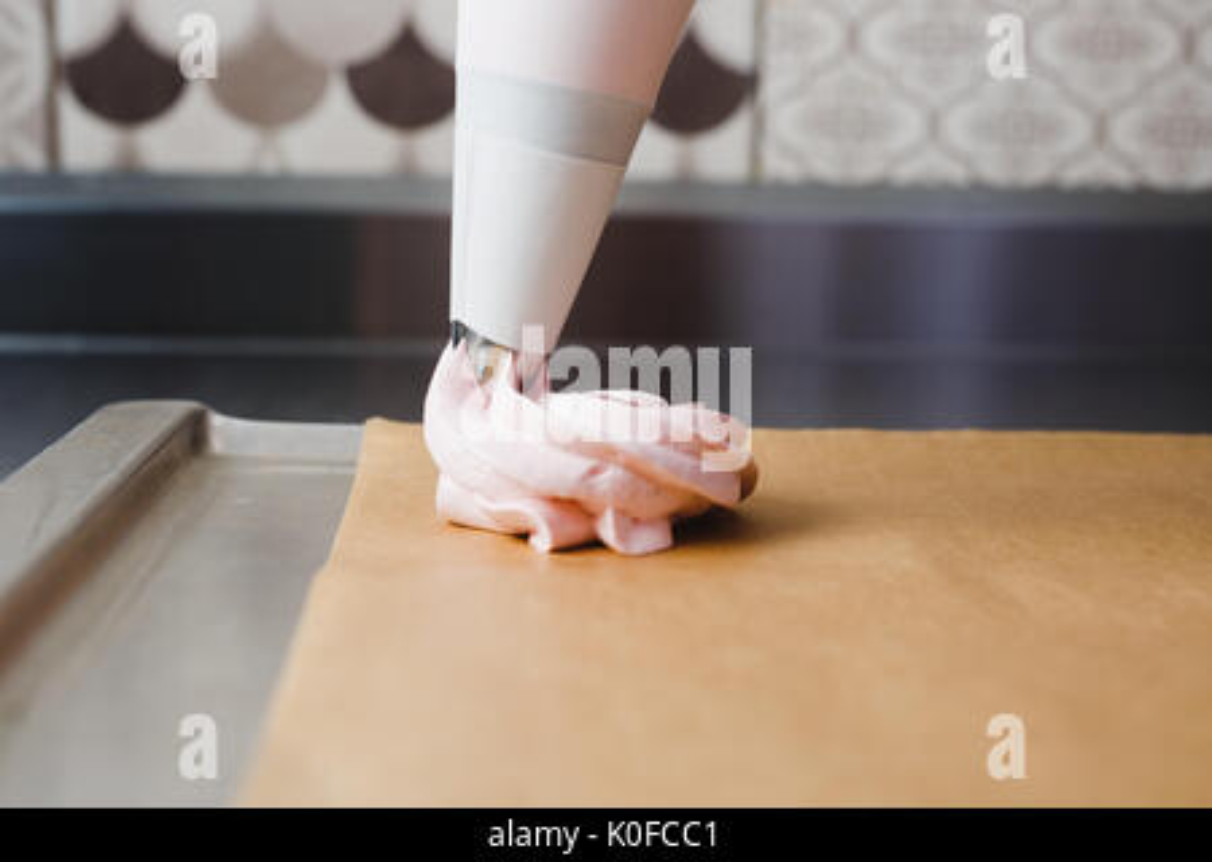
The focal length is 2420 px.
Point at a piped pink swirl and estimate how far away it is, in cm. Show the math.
Location: (577, 461)
Edges: (426, 443), (755, 483)
Span in the image = √((755 − 426)² + (483 − 443)²) = 331 px
Actual span ≈ 6.8 cm
Distance from the camera = focal length × actual span / span in the image = 2420 × 6.8 / 331 = 49.7 cm
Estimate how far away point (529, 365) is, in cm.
50.3
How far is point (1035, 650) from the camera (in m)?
0.442
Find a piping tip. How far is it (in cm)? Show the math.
Location: (496, 359)
Edges: (451, 332), (537, 381)
Span in the image = √((537 − 451)² + (381 − 332)²) = 99 px
Actual span ≈ 2.1 cm
Distance from the camera = focal length × actual span / span in the image = 2420 × 2.1 / 99 = 51.3 cm
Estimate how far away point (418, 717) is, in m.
0.405
